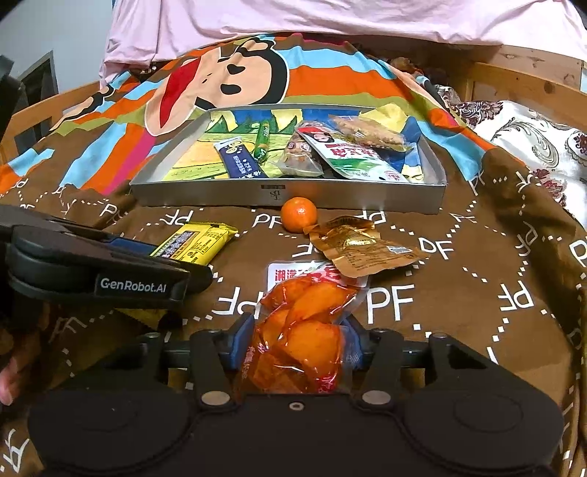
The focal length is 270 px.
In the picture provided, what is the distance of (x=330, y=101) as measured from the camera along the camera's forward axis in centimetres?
45.5

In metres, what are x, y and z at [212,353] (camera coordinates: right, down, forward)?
(-0.026, 0.031, 0.077)

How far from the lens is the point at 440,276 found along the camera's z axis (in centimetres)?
17.7

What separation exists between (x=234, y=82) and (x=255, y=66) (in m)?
0.07

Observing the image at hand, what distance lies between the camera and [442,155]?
304 millimetres

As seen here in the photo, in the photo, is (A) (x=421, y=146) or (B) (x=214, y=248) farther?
(A) (x=421, y=146)

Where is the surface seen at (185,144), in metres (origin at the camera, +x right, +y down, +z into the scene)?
(-0.177, -0.174, 0.389)

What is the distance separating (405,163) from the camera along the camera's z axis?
0.32m

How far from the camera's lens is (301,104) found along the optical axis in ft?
1.37

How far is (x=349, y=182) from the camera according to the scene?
0.24m

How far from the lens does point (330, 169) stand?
0.902 ft

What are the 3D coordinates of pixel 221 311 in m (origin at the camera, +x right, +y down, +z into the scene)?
(-0.048, 0.038, 0.170)

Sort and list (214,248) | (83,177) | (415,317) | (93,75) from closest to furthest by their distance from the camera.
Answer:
1. (415,317)
2. (214,248)
3. (83,177)
4. (93,75)

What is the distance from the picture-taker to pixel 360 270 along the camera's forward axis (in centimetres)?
15.2

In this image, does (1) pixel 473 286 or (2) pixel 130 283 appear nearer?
(2) pixel 130 283

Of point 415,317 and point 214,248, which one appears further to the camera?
point 214,248

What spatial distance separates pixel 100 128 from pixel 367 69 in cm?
55.1

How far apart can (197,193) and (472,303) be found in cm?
27.2

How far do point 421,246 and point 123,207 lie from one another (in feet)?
1.03

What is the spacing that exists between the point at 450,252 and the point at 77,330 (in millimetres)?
294

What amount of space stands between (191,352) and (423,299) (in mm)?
142

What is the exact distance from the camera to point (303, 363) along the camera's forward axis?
10.5 cm

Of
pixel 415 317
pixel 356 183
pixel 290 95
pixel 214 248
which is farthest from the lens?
pixel 290 95
